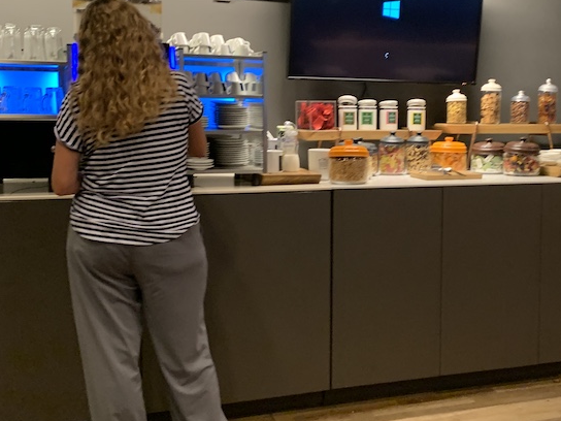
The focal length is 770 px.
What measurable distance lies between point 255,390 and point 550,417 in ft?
3.95

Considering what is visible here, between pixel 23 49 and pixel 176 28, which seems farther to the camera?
pixel 176 28

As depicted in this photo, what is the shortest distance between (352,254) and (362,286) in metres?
0.15

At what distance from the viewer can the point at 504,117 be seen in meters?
3.96

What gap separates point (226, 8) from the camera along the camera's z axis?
3.59m

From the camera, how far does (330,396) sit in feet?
10.9

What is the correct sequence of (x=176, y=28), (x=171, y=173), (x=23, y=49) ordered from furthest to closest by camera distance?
(x=176, y=28) > (x=23, y=49) > (x=171, y=173)

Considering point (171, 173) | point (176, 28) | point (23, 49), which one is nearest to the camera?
point (171, 173)

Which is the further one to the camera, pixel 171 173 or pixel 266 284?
pixel 266 284

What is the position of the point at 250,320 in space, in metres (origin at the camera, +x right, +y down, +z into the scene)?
(-0.11, 0.43, 3.11)

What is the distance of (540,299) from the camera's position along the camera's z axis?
11.3 feet

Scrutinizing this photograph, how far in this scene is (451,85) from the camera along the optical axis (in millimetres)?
3876

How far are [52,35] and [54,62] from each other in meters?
0.13

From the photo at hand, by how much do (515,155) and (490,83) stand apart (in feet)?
1.58

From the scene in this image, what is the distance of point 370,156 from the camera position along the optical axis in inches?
142

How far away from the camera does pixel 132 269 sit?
2.57 meters

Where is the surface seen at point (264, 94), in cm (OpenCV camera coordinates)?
(-6, -47, 314)

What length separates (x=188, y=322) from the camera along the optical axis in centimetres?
266

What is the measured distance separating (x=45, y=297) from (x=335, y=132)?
1448mm

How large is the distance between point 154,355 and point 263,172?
822mm

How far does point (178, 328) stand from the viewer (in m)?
2.65

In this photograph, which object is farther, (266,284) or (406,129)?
(406,129)

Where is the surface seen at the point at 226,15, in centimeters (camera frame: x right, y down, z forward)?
(-25, -90, 359)
